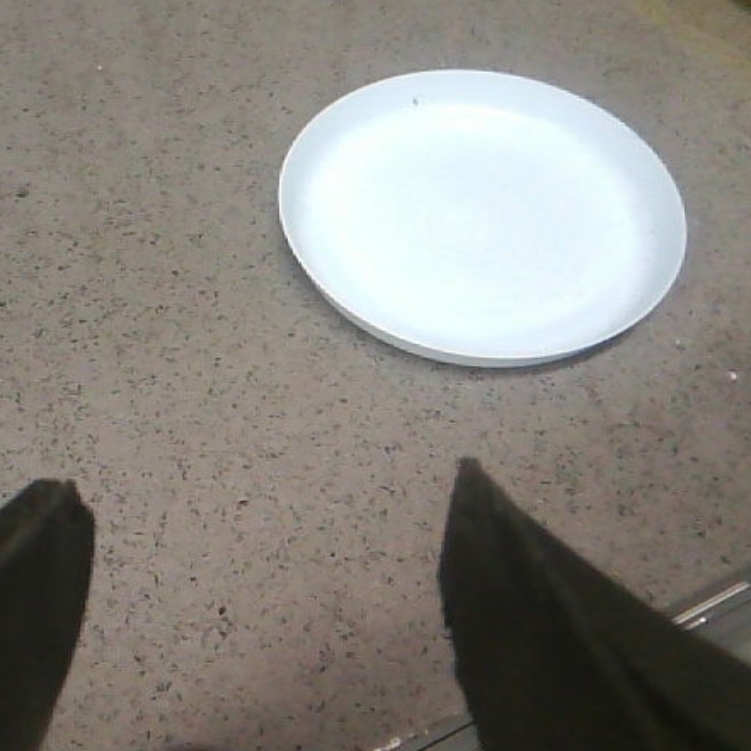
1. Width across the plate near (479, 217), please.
18.1 centimetres.
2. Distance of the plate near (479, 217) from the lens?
39.8 centimetres.
